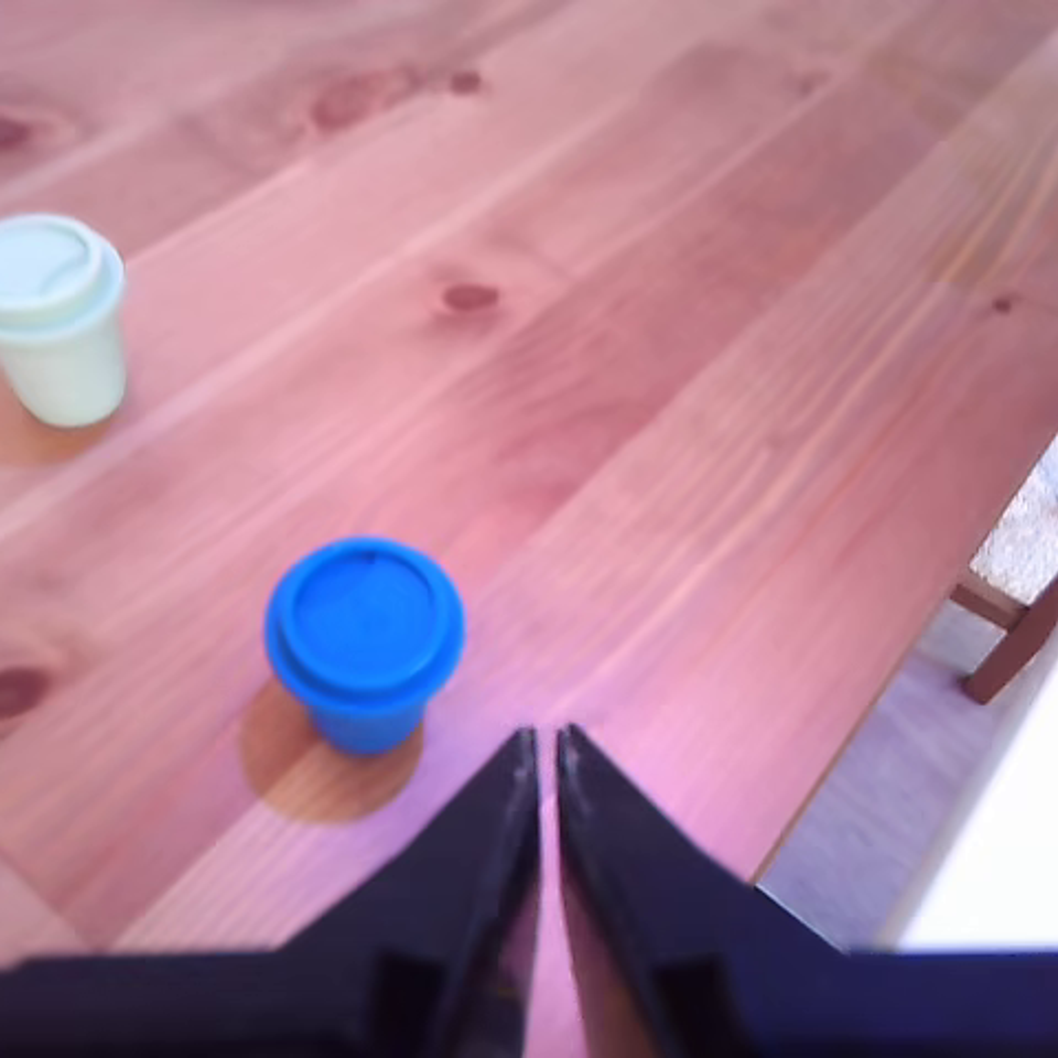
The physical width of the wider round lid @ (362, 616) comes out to 1.4 inches.
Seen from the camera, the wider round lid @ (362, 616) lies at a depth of 7.1 inches.
